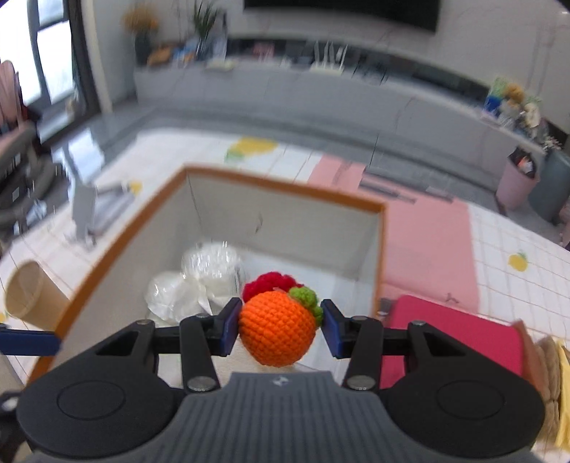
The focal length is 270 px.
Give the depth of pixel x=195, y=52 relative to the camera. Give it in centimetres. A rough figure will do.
Close to 155 cm.

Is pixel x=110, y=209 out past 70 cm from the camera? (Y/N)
N

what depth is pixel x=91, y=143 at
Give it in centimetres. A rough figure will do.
It's 140 cm away.

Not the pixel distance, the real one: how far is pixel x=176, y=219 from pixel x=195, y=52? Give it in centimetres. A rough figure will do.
Straight line: 187 cm.

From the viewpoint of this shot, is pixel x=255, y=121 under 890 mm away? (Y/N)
N

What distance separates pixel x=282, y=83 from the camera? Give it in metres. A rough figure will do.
Roughly 1.45 m.

